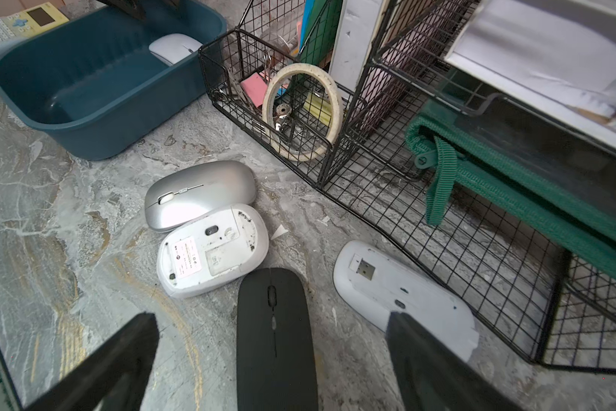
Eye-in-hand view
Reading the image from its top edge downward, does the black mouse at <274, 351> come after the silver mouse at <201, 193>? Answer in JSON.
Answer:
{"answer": "yes"}
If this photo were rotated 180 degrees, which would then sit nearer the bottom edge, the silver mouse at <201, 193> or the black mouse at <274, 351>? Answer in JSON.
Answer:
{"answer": "the silver mouse"}
